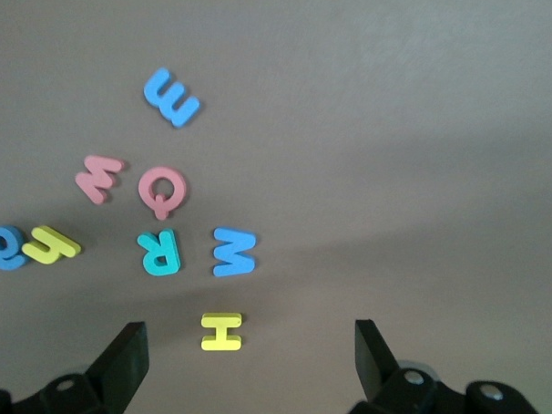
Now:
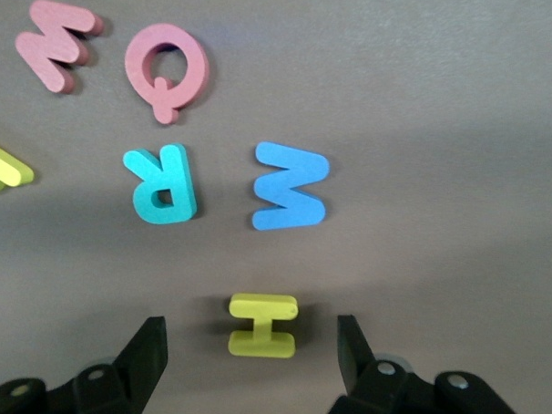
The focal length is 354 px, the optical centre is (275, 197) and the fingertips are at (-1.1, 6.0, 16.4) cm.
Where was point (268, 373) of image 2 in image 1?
[226, 360]
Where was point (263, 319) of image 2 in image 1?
[221, 327]
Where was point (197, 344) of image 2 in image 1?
[182, 343]
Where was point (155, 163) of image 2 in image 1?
[156, 241]
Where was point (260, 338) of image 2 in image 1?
[220, 339]
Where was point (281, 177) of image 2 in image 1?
[229, 247]
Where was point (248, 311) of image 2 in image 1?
[212, 323]
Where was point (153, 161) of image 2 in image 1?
[155, 240]
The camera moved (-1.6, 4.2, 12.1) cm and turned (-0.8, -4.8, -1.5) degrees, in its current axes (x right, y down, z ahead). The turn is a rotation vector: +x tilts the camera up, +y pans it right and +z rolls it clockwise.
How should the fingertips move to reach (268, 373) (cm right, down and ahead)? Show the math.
In image 1: (226, 360)
Lens distortion: small
Without the rotation = (226, 360) rotated by (0.8, 4.8, 1.5) degrees = (252, 352)
Shift in y = 352 - 373 = -21 px
Pixels from centre = 352 - 197 = 155 px
Depth = (focal length * move down - pixels from centre * move ahead) / shift = (354 * 4.2 - 155 * 12.1) / (-21) = (1486.8 - 1875.5) / (-21) = -388.7 / (-21) = 18.5 cm
Right of the camera = (x - centre x) * depth / focal length = (268 - 275) * 18.5 / 354 = -0.4 cm
Down from the camera = (y - centre y) * depth / focal length = (373 - 197) * 18.5 / 354 = 9.2 cm
From the fingertips = (right, down, depth) - fingertips = (-0.4, 9.2, 18.5) - (-1.1, 6.0, 16.4) = (0.7, 3.2, 2.1) cm
Between the fingers? no
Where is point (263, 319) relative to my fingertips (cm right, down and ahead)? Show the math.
In image 1: (221, 327)
Lens distortion: small
Without the rotation = (221, 327) rotated by (0.8, 4.8, 1.5) degrees = (248, 319)
Shift in x = 248 - 263 = -15 px
Pixels from centre = 248 - 275 = -27 px
Depth = (focal length * move right - pixels from centre * move ahead) / shift = (354 * (-1.6) - (-27) * 12.1) / (-15) = (-566.4 - (-326.7)) / (-15) = -239.7 / (-15) = 16.0 cm
Right of the camera = (x - centre x) * depth / focal length = (263 - 275) * 16.0 / 354 = -0.5 cm
Down from the camera = (y - centre y) * depth / focal length = (319 - 197) * 16.0 / 354 = 5.5 cm
From the fingertips = (right, down, depth) - fingertips = (-0.5, 5.5, 16.0) - (-1.1, 6.0, 16.4) = (0.6, -0.5, -0.4) cm
Between the fingers? yes
